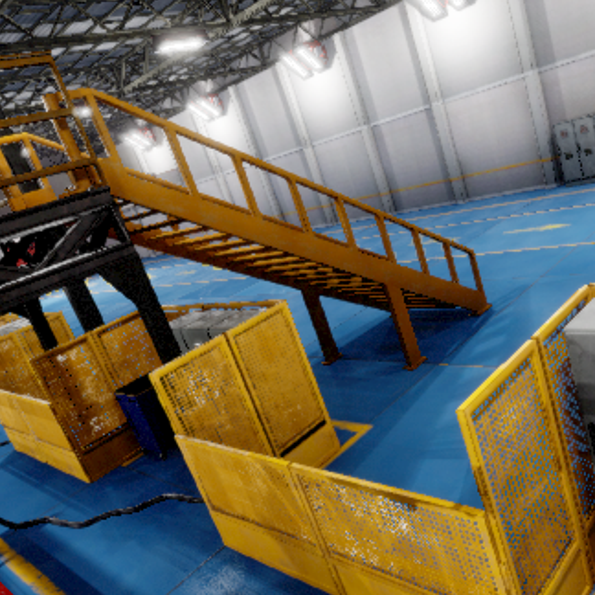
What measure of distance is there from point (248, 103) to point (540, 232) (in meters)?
20.0

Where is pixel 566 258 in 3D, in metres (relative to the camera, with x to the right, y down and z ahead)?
(6.10, -0.89, 12.52)

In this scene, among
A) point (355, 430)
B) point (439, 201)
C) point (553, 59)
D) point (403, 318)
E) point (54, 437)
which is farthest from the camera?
point (439, 201)

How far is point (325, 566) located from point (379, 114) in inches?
900

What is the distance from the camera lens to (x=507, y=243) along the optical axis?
1541 cm

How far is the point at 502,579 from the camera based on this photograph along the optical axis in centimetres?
363

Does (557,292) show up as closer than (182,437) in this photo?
No

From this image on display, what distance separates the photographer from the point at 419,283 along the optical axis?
10016mm

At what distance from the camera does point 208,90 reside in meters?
33.4

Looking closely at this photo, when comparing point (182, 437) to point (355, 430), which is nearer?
point (182, 437)

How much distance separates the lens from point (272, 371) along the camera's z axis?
295 inches

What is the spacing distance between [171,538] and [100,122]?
4985 millimetres

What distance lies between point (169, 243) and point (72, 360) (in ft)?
8.24

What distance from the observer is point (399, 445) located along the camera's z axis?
7614 millimetres

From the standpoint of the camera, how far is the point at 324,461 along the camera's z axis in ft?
26.0

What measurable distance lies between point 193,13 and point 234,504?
18893 mm

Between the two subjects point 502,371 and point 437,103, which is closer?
point 502,371

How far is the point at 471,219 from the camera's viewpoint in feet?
66.0

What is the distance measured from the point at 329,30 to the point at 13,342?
62.4ft

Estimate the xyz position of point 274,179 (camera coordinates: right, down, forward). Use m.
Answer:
(-0.95, -6.27, 32.22)

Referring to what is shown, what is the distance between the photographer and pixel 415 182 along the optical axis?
1001 inches

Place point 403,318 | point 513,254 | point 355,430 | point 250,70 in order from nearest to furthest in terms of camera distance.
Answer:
point 355,430
point 403,318
point 513,254
point 250,70

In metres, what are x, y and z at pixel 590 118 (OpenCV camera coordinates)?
(9.71, -5.89, 18.37)
